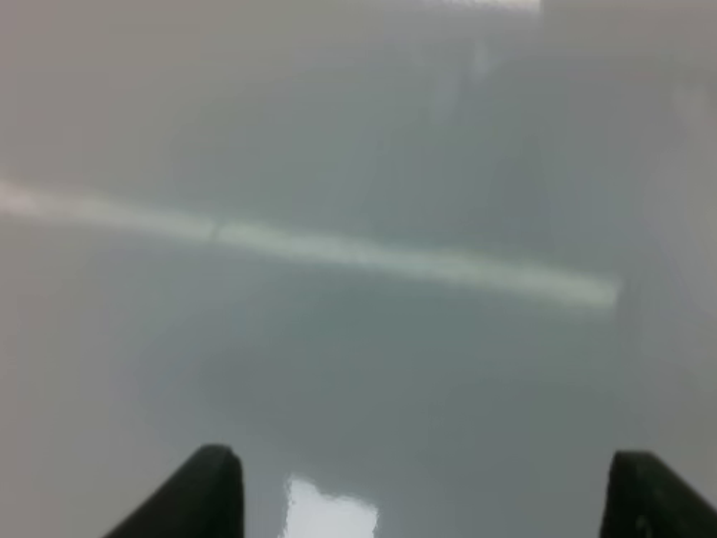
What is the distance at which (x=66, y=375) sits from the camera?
0.262 meters

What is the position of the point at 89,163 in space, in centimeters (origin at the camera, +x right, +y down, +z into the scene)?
(-7.8, -3.0, 25.8)

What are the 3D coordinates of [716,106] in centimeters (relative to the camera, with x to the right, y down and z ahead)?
(10.1, -4.6, 24.5)

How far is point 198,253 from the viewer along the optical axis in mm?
257

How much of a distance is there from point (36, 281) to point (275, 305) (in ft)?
0.232

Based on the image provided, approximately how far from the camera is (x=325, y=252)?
0.834ft

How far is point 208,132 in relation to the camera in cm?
25.5

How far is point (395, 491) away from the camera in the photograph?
0.256 m

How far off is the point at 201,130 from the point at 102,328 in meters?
0.065

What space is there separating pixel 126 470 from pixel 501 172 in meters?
0.142

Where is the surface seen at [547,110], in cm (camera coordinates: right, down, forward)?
(5.4, -4.5, 24.8)

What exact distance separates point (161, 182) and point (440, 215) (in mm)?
82

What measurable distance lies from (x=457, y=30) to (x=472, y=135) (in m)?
0.030

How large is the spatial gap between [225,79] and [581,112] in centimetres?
10.2

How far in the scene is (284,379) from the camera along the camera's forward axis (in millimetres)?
256

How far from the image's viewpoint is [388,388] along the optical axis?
25.4cm

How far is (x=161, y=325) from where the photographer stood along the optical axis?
0.259 metres

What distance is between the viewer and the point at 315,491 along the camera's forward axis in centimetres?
25.9
